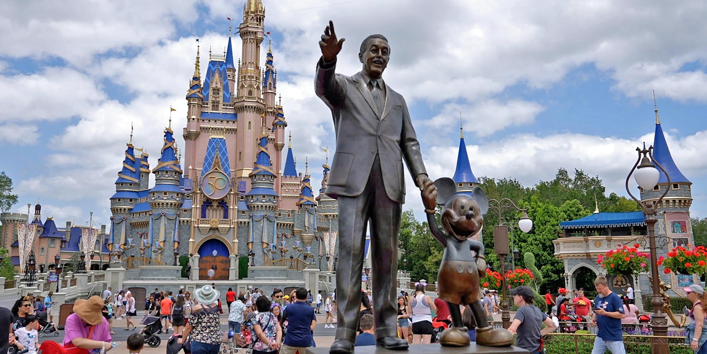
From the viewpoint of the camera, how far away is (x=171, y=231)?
46.6 m

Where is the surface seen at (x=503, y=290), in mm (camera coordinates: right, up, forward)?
(3173, -2399, 11148)

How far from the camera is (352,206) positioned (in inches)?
161

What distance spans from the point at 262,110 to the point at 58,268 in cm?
3005

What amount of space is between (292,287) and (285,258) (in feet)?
30.6

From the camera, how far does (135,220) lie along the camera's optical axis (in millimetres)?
48938

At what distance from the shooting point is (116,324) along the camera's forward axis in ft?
71.8

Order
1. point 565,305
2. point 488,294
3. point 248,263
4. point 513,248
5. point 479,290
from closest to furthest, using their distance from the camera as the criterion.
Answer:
point 479,290, point 565,305, point 488,294, point 513,248, point 248,263

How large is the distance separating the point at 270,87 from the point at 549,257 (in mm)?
35313

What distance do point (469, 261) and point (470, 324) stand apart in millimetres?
1443

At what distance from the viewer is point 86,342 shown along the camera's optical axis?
486cm

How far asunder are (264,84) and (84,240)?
1003 inches

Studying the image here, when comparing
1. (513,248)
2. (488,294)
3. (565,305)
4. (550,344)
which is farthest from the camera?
(513,248)

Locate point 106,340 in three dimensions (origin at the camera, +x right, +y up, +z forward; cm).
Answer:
(-253, -168, 534)

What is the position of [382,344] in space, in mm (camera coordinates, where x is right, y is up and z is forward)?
(222, -1270, 4004)

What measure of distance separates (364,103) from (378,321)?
175 cm

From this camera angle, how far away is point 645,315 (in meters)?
15.2

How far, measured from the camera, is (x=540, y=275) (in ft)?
91.3

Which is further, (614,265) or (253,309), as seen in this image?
(614,265)

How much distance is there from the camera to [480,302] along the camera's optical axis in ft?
13.3

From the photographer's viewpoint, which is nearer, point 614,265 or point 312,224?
point 614,265

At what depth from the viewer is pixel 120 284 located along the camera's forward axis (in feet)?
121
